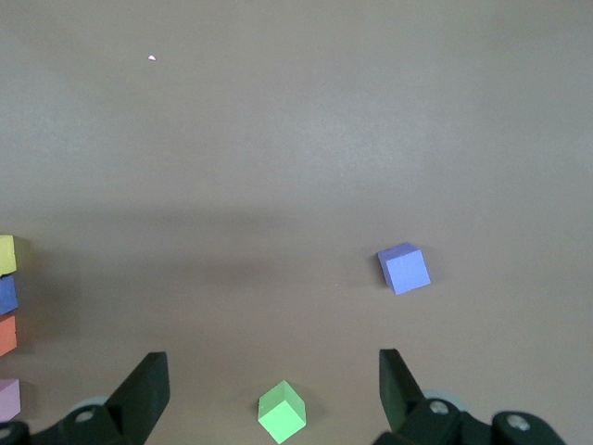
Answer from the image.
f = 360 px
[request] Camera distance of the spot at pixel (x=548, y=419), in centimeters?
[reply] About 67.2 centimeters
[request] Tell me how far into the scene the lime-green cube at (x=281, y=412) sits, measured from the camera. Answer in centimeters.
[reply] About 60.0 centimeters
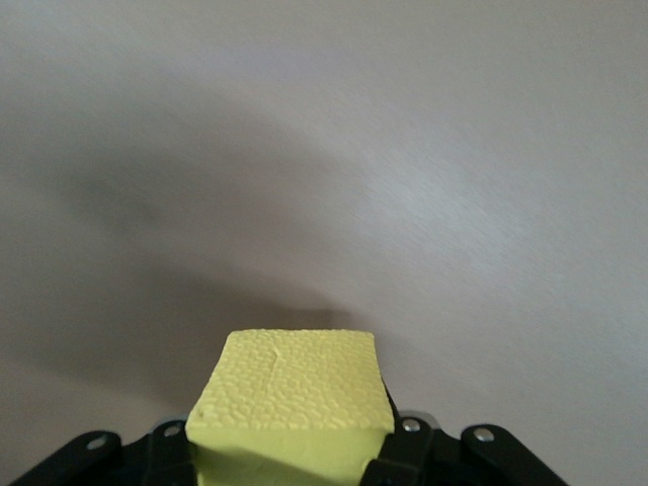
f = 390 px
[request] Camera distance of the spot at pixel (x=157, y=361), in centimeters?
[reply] About 18.3 centimeters
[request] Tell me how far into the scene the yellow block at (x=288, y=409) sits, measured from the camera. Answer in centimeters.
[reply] About 11.5 centimeters
